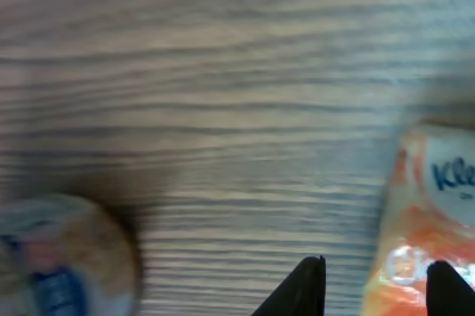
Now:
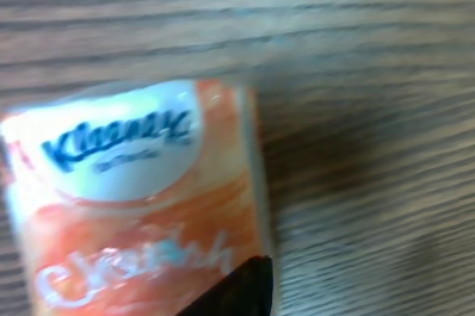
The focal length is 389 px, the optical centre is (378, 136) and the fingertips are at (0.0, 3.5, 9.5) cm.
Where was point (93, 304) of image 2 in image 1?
[409, 287]
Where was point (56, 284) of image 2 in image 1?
[396, 263]
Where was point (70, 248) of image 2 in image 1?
[416, 243]
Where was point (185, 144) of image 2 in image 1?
out of view
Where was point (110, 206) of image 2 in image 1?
[456, 225]
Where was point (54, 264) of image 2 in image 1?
[405, 250]
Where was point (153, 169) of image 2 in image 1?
out of view
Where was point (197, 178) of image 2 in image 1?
out of view
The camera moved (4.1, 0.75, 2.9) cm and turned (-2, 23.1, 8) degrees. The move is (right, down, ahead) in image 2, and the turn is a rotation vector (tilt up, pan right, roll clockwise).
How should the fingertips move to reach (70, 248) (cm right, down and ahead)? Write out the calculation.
Same point in image 1: (416, 243)
Lens distortion: small
Without the rotation = (416, 243) rotated by (2, -23.1, -8) degrees = (271, 237)
Parallax in x = 271 - 70 = 201 px
Pixels from centre = 271 - 378 = -107 px
Depth = (focal length × move right - pixels from centre × move ahead) / parallax = (389 × 4.1 - (-107) × 2.9) / 201 = (1594.9 - (-310.3)) / 201 = 1905.2 / 201 = 9.5 cm
Right of the camera = (x - centre x) × depth / focal length = (70 - 378) × 9.5 / 389 = -7.5 cm
Down from the camera = (y - centre y) × depth / focal length = (248 - 136) × 9.5 / 389 = 2.7 cm
From the fingertips = (right, down, depth) - fingertips = (-7.5, 2.7, 9.5) - (0.0, 3.5, 9.5) = (-7.5, -0.8, 0.0) cm
Is that point where the fingertips would close? no
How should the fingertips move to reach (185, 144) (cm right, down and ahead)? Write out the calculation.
Same point in image 1: out of view, so can't triangulate
Estimated depth ≈ 8.7 cm
Right of the camera = (x - centre x) × depth / focal length = (185 - 378) × 8.7 / 389 = -4.3 cm
Down from the camera = (y - centre y) × depth / focal length = (144 - 136) × 8.7 / 389 = 0.2 cm
From the fingertips = (right, down, depth) - fingertips = (-4.3, 0.2, 8.7) - (0.0, 3.5, 9.5) = (-4.3, -3.3, -0.8) cm
Is that point where the fingertips would close? no
